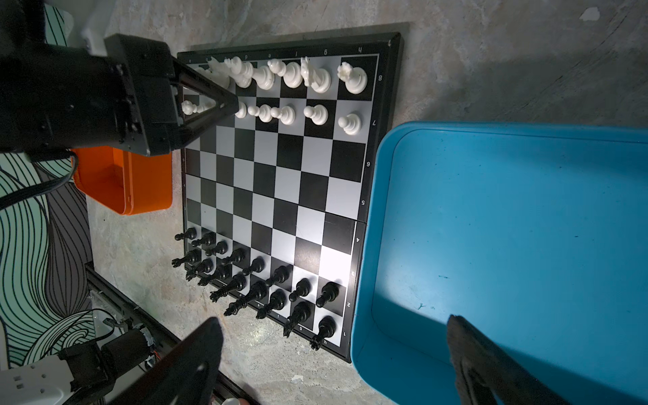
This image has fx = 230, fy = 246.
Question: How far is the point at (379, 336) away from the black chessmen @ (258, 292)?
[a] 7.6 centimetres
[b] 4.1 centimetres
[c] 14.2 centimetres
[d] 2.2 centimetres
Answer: [c] 14.2 centimetres

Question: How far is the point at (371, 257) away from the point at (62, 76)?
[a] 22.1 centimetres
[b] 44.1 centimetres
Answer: [a] 22.1 centimetres

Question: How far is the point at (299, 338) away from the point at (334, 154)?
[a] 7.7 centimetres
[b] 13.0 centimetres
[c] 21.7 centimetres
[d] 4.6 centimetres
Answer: [c] 21.7 centimetres

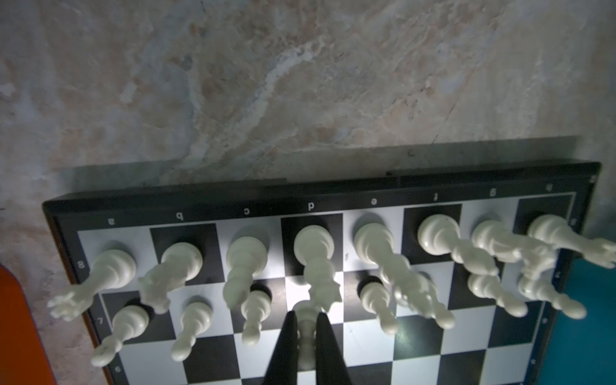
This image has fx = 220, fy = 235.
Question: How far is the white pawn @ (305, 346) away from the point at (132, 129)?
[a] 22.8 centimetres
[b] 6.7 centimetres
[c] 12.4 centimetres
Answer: [c] 12.4 centimetres

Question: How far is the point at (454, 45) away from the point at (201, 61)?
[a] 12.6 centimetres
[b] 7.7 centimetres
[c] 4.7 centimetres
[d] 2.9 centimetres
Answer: [a] 12.6 centimetres

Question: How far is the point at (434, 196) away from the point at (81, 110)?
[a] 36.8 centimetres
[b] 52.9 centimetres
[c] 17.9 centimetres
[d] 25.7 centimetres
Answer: [c] 17.9 centimetres

